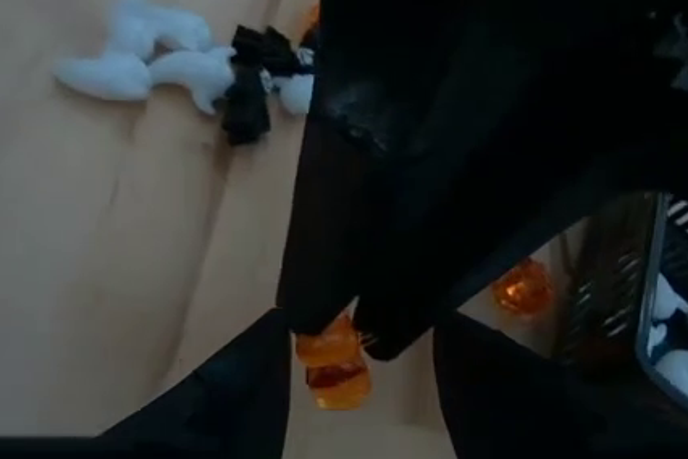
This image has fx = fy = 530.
- To center the gripper on the basket located at (654, 235), go left or right? Use a full sentence.
- With respect to the fingers, the basket located at (654, 235) is located on the right.
- Tell me whether the jaws would still fall short of the basket located at (654, 235) once pushed 4 cm along their axis. Return a boolean.
- True
